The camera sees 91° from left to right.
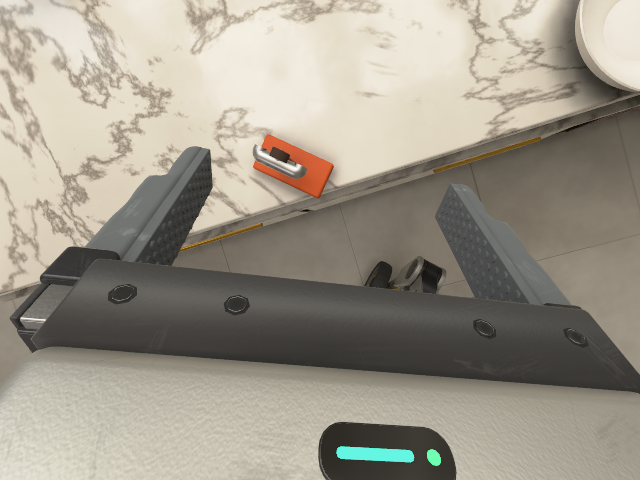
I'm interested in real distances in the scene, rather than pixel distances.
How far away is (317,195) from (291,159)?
7.4cm

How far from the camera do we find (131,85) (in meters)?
0.540

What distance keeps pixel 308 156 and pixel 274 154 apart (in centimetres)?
10.5

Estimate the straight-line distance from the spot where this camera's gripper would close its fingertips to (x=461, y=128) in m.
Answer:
0.427

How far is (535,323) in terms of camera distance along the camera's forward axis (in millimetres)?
68

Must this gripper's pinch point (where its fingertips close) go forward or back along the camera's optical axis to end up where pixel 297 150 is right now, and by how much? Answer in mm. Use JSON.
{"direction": "forward", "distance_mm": 350}

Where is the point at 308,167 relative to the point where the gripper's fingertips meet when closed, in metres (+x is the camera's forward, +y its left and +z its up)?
(0.350, 0.024, 0.089)

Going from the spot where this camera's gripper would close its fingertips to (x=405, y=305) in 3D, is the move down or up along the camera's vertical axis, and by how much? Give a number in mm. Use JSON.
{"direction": "down", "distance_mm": 40}

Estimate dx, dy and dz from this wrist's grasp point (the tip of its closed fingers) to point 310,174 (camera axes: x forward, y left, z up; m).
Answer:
(0.351, 0.020, 0.078)

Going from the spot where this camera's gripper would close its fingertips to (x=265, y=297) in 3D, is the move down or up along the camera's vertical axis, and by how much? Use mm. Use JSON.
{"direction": "down", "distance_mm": 38}

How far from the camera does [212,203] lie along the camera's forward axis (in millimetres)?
540

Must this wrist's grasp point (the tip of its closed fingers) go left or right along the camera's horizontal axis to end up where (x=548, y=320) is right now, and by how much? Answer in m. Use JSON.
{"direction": "right", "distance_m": 0.045}

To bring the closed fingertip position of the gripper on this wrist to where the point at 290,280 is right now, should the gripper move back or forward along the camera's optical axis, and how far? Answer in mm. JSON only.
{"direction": "back", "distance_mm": 83}

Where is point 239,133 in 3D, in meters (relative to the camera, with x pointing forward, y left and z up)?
(0.526, 0.135, 0.178)

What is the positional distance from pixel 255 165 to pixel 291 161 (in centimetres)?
10.8

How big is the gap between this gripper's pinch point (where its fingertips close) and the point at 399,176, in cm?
42.2

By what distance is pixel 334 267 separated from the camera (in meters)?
1.476

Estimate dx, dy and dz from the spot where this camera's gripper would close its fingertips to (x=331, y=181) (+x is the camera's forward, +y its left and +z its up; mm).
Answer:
(366, -14, 70)

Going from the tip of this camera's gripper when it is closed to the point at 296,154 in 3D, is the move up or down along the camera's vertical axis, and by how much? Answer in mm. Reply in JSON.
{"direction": "up", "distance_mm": 110}

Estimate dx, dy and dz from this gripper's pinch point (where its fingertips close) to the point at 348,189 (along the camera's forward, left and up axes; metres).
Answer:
(0.403, -0.045, 0.063)
